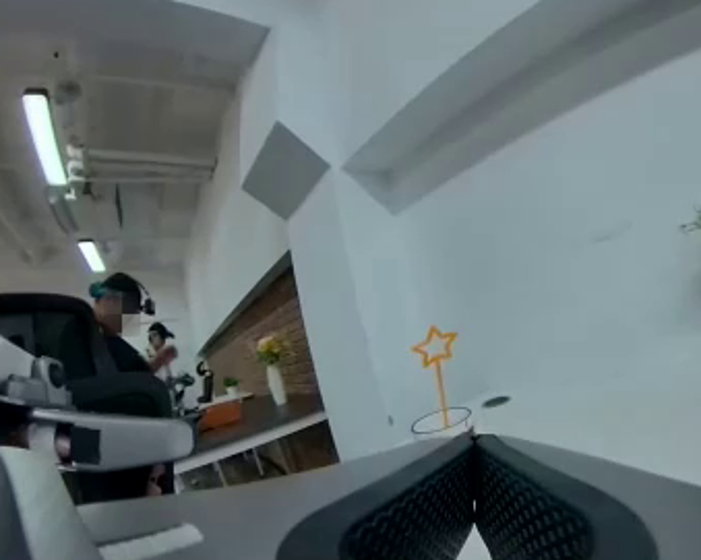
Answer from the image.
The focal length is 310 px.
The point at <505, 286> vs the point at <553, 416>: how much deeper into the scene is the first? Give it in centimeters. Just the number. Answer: 24.2
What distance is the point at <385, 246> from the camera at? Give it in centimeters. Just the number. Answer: 93.1
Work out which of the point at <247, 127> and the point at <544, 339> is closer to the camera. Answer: point at <544, 339>
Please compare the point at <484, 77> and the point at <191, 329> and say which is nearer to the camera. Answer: point at <484, 77>
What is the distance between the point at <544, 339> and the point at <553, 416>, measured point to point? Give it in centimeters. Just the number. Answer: 21.2
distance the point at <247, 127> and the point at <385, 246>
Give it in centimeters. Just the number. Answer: 71.3
